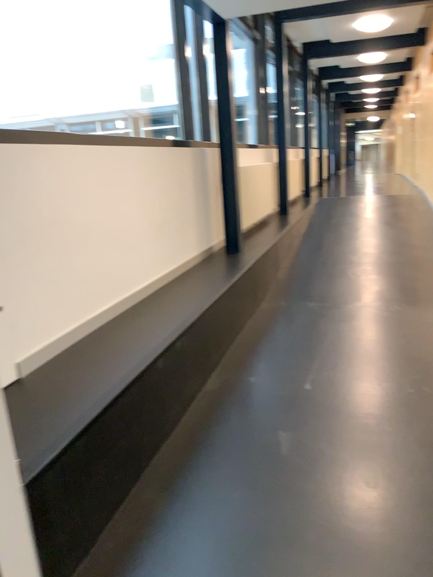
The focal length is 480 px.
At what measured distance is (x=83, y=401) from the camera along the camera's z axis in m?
1.94

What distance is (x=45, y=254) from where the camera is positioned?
8.03ft

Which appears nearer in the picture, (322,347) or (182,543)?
(182,543)

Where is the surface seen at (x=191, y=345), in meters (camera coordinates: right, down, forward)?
(-0.15, 0.39, 3.01)

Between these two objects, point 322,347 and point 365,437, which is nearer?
point 365,437

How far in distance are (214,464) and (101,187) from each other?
176cm

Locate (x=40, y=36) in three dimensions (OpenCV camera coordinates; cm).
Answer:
(-147, -206, 402)

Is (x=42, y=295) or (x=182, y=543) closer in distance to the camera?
(x=182, y=543)

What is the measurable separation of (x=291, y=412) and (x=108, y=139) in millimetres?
1997

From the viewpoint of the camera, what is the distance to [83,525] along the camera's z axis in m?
1.82

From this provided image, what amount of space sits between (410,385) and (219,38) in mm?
3504

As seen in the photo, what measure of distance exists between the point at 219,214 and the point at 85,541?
3.58 meters

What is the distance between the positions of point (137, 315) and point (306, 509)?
59.5 inches

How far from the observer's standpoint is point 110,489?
2.04 metres

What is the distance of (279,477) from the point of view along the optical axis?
2137 millimetres

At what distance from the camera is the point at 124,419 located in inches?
84.7

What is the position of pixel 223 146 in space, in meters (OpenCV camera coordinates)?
(0.08, -1.33, 4.70)

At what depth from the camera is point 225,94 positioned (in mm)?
4621

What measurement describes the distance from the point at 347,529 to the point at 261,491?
39 cm

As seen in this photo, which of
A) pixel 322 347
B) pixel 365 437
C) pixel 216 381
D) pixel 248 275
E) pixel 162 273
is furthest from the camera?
pixel 248 275

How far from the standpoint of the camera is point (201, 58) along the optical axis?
4508mm

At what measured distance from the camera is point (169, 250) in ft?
13.4

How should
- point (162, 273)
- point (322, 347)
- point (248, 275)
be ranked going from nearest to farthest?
point (322, 347), point (162, 273), point (248, 275)
